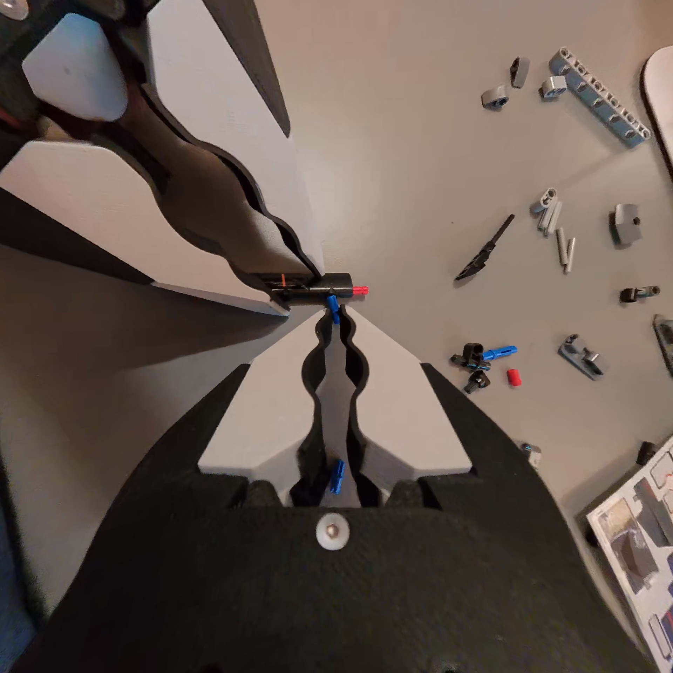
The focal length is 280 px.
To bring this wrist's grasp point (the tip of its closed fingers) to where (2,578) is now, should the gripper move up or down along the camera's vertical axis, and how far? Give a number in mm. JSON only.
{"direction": "down", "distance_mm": 112}

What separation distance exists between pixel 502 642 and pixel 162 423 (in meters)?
0.15

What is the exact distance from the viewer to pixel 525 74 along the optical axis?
0.603 feet

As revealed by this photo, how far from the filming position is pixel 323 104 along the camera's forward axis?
6.41 inches

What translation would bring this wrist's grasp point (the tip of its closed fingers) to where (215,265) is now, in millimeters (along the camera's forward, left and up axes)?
(-46, 46, 12)

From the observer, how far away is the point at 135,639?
0.126 ft

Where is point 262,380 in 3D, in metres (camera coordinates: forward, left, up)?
(0.087, 0.023, -0.013)

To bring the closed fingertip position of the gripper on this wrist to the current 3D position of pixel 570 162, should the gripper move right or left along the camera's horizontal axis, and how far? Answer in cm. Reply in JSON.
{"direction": "right", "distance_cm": 16.0}

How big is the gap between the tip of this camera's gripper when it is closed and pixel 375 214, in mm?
62

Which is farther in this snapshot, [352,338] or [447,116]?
[447,116]

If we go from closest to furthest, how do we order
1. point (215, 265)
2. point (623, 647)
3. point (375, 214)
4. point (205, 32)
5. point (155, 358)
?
point (623, 647) < point (205, 32) < point (215, 265) < point (155, 358) < point (375, 214)

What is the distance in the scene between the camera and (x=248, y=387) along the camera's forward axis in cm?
8.4

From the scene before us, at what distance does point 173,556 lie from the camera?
46mm

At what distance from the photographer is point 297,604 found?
1.63 inches

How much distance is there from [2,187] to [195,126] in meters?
0.05

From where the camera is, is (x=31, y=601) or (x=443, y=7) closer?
(x=31, y=601)

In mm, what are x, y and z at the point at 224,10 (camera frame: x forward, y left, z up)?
(74, 29, 85)

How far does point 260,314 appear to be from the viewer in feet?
0.49

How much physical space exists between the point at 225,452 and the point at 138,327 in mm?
107

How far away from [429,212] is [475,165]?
1.82 inches

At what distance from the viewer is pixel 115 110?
9.2cm

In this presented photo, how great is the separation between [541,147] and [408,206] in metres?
0.11

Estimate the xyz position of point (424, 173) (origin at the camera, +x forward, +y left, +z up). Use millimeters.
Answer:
(173, -54, 100)

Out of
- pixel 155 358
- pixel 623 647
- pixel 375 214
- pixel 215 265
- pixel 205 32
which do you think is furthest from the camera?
pixel 375 214

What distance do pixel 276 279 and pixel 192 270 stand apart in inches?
2.02

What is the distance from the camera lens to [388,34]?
17.2 centimetres

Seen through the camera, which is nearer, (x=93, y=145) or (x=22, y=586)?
(x=93, y=145)
